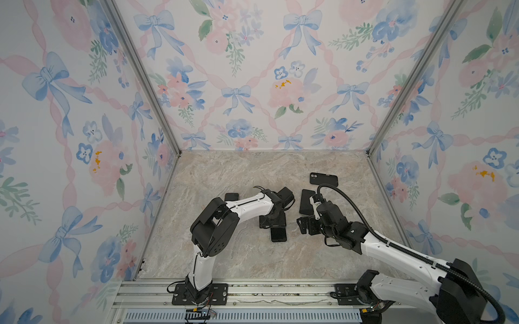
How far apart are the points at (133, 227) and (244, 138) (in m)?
0.707
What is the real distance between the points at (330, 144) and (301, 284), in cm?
80.3
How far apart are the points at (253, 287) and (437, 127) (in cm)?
95.7
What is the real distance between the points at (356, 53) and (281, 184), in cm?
68.3
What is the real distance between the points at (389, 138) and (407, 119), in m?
0.158
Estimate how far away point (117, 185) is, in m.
0.741
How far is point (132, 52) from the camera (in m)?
0.803
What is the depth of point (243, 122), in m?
1.113
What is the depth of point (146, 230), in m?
0.949
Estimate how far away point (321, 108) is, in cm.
104.9
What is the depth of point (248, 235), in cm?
90.7
